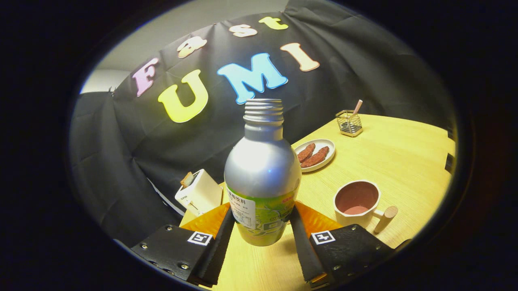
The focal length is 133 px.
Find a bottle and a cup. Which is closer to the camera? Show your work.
Bottle: pixel (262, 178), depth ~ 8.2 cm
Cup: pixel (357, 203), depth ~ 18.7 cm
Depths: 8.2 < 18.7
Closer: bottle
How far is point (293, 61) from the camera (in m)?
0.64
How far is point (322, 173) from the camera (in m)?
0.38
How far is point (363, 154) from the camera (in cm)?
33.9
